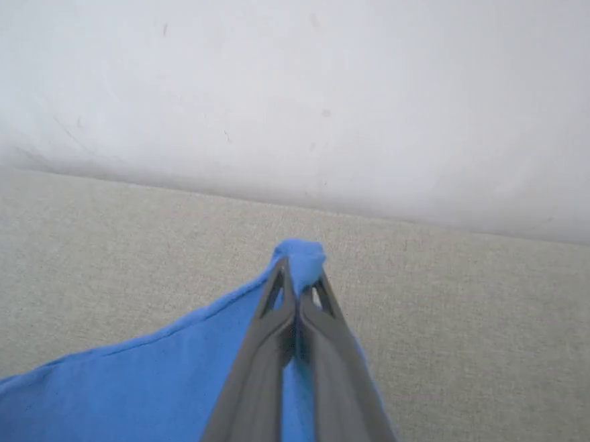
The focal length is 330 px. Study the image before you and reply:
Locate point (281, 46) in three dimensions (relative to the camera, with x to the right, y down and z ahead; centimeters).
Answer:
(-1.2, -15.6, 30.9)

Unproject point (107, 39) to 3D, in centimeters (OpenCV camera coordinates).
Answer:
(-19.3, -18.6, 35.4)

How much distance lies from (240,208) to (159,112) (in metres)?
0.193

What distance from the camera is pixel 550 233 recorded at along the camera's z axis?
366mm

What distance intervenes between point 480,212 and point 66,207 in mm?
463

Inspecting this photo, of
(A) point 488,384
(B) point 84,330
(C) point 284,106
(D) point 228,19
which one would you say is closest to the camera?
(A) point 488,384

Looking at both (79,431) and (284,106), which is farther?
(284,106)

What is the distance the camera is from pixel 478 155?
1.115 feet

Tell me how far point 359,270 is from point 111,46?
34.4 cm

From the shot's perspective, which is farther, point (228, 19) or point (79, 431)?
point (228, 19)

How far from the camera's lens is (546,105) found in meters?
0.283

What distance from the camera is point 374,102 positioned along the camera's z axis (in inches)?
12.91

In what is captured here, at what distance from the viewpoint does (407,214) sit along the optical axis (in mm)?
424

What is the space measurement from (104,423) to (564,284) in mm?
326

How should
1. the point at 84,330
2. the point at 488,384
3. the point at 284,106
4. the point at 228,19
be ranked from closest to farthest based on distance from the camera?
1. the point at 488,384
2. the point at 84,330
3. the point at 228,19
4. the point at 284,106

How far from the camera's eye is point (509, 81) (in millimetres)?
277

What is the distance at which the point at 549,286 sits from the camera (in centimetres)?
21.6

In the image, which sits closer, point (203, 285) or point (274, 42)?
point (203, 285)

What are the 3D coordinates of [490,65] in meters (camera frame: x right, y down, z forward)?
(0.158, -0.125, 0.272)

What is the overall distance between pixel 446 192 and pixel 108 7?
1.294ft

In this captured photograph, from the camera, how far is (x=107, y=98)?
0.424m

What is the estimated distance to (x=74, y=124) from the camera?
1.585ft

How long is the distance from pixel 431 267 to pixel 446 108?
0.525 feet
